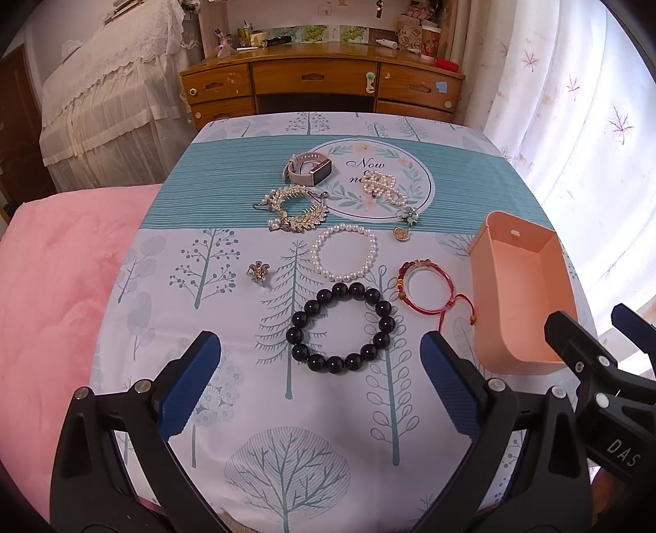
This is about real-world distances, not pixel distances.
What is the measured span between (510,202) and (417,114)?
0.739m

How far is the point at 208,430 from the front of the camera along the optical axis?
0.164 metres

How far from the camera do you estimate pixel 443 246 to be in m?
0.274

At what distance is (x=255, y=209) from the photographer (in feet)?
1.019

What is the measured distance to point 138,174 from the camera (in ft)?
3.581

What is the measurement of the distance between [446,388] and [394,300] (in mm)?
156

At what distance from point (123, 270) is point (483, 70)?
109.2 cm

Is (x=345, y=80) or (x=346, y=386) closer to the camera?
(x=346, y=386)

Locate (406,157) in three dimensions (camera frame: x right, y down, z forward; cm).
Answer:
(14.1, -16.7, 38.1)

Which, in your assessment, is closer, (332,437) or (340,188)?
(332,437)

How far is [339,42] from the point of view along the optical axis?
101.8 centimetres

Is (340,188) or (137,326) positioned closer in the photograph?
(137,326)

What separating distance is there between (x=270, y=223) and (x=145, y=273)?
0.563 ft

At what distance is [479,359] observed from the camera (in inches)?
7.59

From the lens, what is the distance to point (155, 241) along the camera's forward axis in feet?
0.936

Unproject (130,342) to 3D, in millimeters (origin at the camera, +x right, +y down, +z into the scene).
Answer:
(-207, 92, 205)

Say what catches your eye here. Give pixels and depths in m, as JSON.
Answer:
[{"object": "tablecloth", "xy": [287, 451], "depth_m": 0.158}]

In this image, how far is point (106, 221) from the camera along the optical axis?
1.623ft
